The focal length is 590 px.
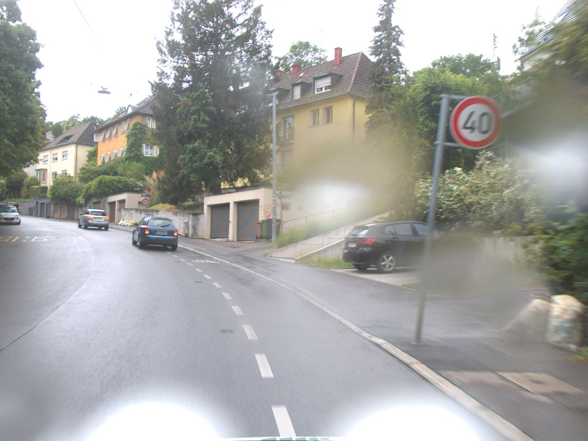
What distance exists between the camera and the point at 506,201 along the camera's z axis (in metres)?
17.5

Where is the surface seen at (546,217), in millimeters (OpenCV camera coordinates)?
(3458, -38, 8242)

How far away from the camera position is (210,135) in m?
40.9

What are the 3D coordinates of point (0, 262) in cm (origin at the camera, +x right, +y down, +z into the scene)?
(-940, 128, 1880)

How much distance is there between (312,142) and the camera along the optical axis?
49165mm

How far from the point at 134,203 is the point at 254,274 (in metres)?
46.2

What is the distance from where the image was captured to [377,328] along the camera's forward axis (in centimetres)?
855

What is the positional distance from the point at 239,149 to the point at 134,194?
64.2ft

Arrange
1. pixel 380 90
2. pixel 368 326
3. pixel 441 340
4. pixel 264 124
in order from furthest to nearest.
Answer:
pixel 264 124 → pixel 380 90 → pixel 368 326 → pixel 441 340

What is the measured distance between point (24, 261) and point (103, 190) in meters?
48.0

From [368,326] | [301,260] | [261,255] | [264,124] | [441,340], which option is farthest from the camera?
[264,124]

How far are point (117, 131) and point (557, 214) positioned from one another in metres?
76.2

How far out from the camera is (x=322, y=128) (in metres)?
48.4

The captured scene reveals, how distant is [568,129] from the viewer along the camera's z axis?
751 centimetres

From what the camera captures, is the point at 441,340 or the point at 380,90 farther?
the point at 380,90

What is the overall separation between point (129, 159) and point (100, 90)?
49362 millimetres

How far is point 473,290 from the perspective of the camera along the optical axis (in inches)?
500

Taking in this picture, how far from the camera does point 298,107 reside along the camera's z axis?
50388 millimetres

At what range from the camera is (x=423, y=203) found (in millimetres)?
21592

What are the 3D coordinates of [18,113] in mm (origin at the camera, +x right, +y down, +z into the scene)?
(-9562, -3528, 20283)

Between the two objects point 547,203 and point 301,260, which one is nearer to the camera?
point 547,203

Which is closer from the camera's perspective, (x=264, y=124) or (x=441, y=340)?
(x=441, y=340)

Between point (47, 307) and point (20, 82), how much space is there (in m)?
11.4
